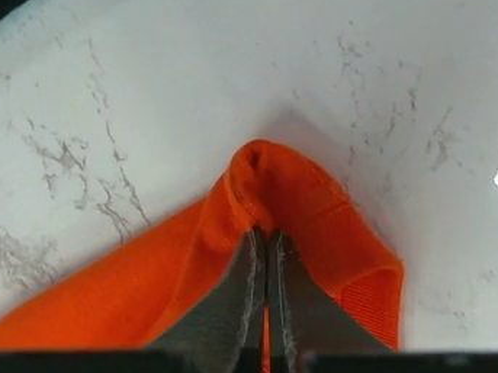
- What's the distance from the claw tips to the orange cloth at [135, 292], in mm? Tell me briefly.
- The gap from the gripper tips to the orange cloth at [135, 292] is around 49 millimetres.
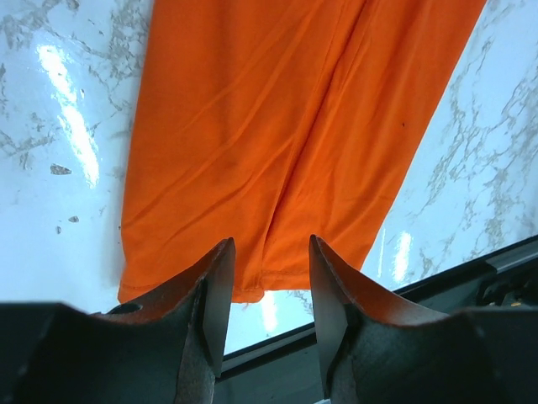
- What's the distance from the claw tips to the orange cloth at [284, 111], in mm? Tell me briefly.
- The gap from the gripper tips to the orange cloth at [284, 111] is around 106 millimetres.
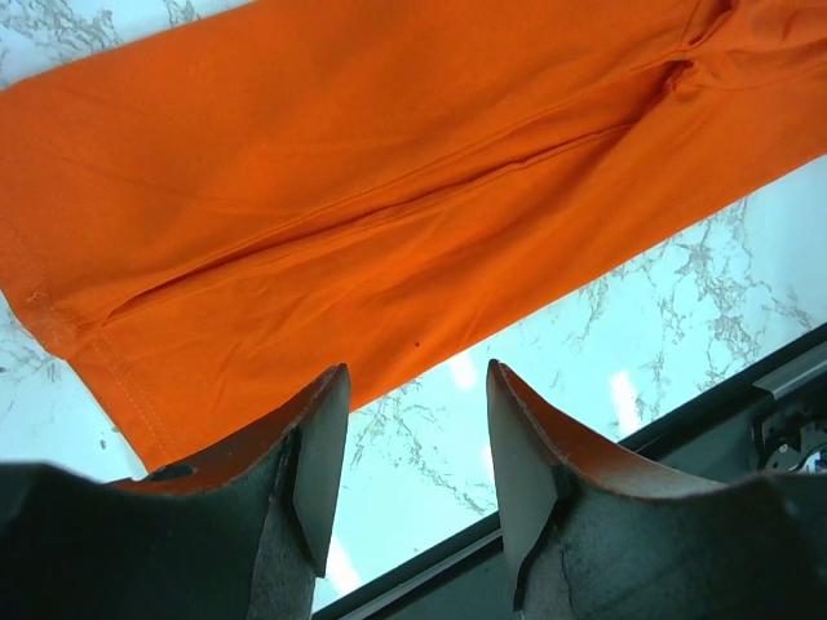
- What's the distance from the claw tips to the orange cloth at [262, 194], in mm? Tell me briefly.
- The gap from the gripper tips to the orange cloth at [262, 194] is around 162 millimetres.
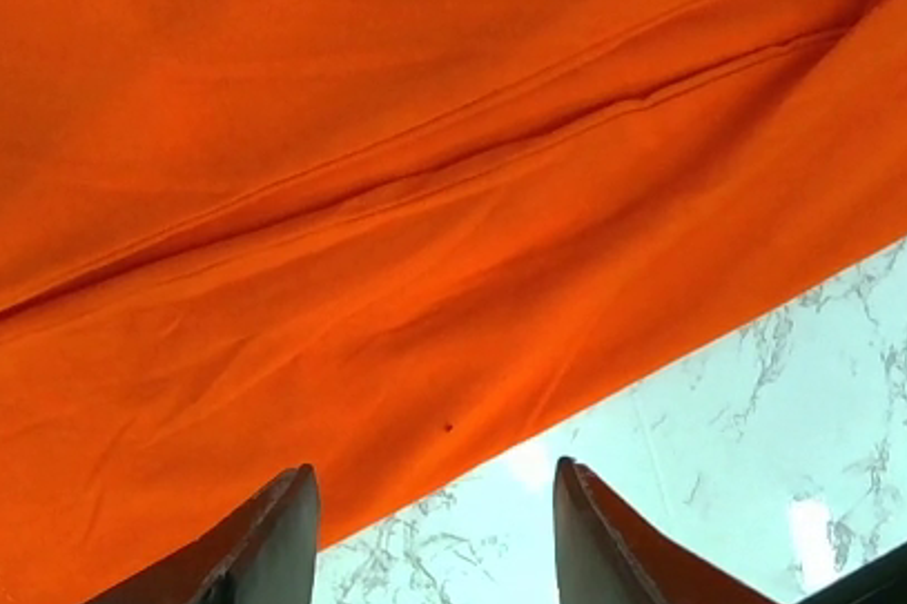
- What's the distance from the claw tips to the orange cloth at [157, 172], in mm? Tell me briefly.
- The gap from the gripper tips to the orange cloth at [157, 172] is around 151 millimetres.
